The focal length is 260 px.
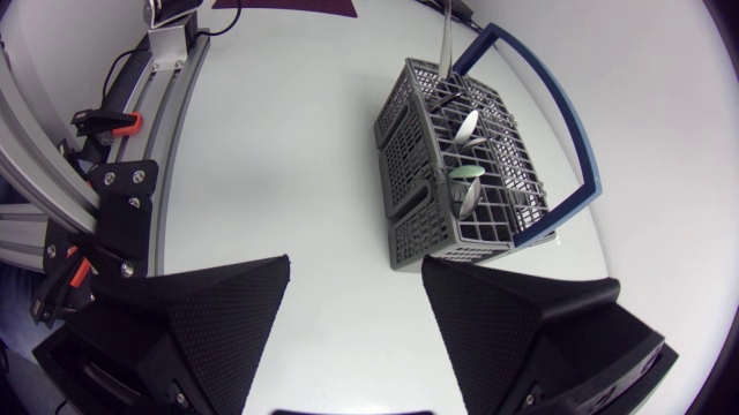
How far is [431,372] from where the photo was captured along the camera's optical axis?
23.2cm

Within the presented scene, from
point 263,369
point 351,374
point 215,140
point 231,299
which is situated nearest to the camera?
point 231,299

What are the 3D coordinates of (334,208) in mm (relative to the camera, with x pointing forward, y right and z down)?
(289, -27, 15)

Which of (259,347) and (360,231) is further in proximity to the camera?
(360,231)

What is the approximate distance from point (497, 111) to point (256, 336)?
1.062ft

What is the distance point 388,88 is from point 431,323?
14.34 inches

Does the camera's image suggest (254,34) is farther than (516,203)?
Yes

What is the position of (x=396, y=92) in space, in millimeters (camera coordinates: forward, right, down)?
(297, 45, -122)

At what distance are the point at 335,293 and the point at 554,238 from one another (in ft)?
0.773

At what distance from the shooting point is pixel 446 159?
0.694 feet

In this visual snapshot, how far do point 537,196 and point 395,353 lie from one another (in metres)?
0.222

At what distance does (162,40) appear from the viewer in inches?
9.13

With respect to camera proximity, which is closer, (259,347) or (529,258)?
(259,347)

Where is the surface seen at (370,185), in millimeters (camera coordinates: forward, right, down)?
(318, 13, -11)

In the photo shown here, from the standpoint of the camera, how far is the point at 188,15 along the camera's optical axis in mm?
240

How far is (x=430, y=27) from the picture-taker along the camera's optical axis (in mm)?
644

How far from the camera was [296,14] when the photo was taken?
0.467 m

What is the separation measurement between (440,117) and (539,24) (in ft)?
2.600

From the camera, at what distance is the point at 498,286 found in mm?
60

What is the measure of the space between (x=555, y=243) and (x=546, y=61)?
1.952 feet

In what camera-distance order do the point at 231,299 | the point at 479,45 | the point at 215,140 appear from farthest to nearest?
the point at 215,140 > the point at 479,45 > the point at 231,299

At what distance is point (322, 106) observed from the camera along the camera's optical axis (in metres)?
0.355

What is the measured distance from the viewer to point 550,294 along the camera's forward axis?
0.157 feet
